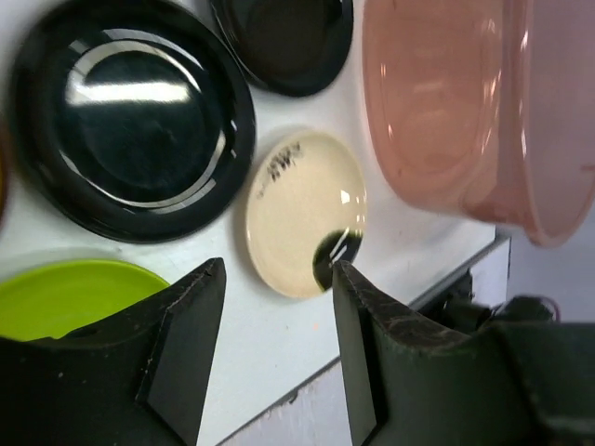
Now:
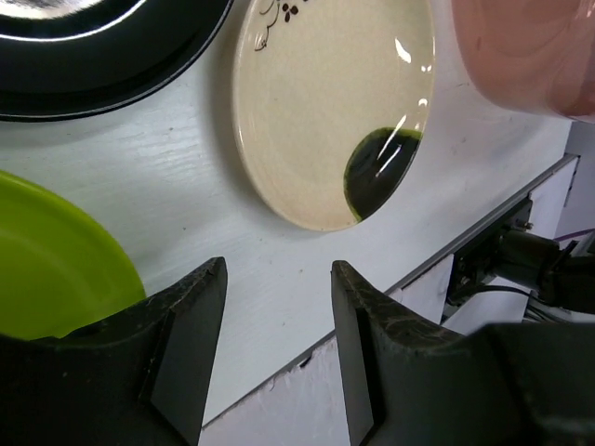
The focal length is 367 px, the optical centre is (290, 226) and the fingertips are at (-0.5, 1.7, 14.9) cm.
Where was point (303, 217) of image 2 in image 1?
[286, 290]
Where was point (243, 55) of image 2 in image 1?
[250, 201]
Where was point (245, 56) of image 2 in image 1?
[252, 201]
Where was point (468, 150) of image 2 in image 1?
[405, 239]
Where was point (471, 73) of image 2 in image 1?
[396, 191]
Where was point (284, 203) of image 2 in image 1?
[274, 280]
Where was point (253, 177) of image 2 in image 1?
[255, 264]
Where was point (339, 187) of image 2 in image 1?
[310, 270]
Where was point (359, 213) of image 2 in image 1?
[323, 286]
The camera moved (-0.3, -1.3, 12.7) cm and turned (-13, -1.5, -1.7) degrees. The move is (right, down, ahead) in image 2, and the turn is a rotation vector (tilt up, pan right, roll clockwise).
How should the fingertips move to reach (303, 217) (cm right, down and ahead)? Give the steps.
In image 1: (286, 290)
Lens distortion: small
With the camera's turn undone = (286, 290) rotated by (13, 1.5, 1.7) degrees = (295, 206)
Disparity in y = 206 - 217 = -11 px
Pixels from centre = 206 - 226 = -20 px
Depth = (focal length × move down - pixels from centre × move ahead) / disparity = (367 × (-1.3) - (-20) × 12.7) / (-11) = (-477.1 - (-254)) / (-11) = -223.1 / (-11) = 20.3 cm
Right of the camera = (x - centre x) × depth / focal length = (303 - 290) × 20.3 / 367 = 0.7 cm
Down from the camera = (y - centre y) × depth / focal length = (217 - 226) × 20.3 / 367 = -0.5 cm
From the fingertips = (right, down, depth) - fingertips = (0.7, -0.5, 20.3) - (-0.5, 1.7, 14.9) = (1.2, -2.2, 5.4) cm
Between the fingers? no
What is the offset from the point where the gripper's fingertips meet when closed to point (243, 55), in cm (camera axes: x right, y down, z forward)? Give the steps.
In image 1: (250, 201)
Lens distortion: small
With the camera's turn undone = (250, 201) rotated by (13, 1.5, 1.7) degrees = (260, 114)
Disparity in y = 114 - 55 = 59 px
Pixels from centre = 114 - 226 = -112 px
Depth = (focal length × move down - pixels from centre × move ahead) / disparity = (367 × (-1.3) - (-112) × 12.7) / 59 = (-477.1 - (-1422.4)) / 59 = 945.3 / 59 = 16.0 cm
Right of the camera = (x - centre x) × depth / focal length = (243 - 290) × 16.0 / 367 = -2.0 cm
Down from the camera = (y - centre y) × depth / focal length = (55 - 226) × 16.0 / 367 = -7.5 cm
From the fingertips = (right, down, depth) - fingertips = (-2.0, -7.5, 16.0) - (-0.5, 1.7, 14.9) = (-1.5, -9.2, 1.1) cm
Between the fingers? no
